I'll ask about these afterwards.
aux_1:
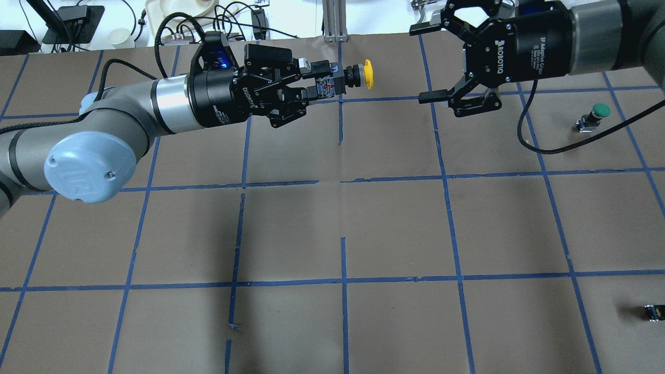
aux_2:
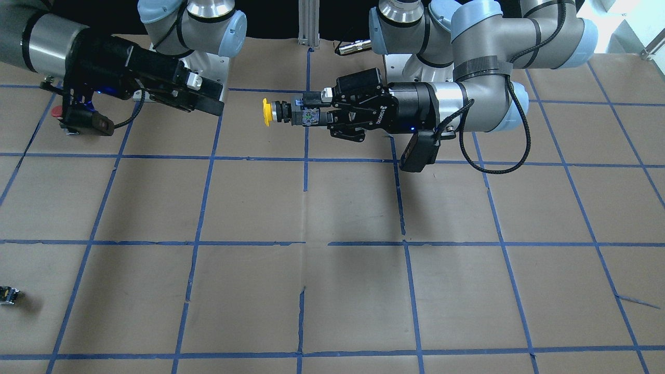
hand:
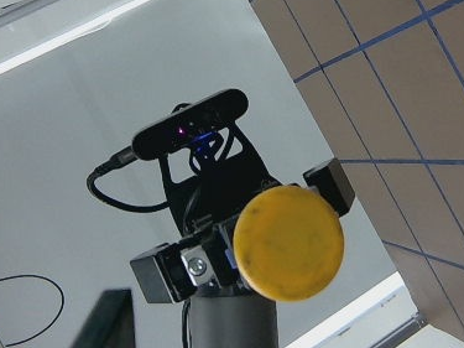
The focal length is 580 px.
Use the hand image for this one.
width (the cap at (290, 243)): 39 mm
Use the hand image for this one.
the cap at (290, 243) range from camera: 197 mm
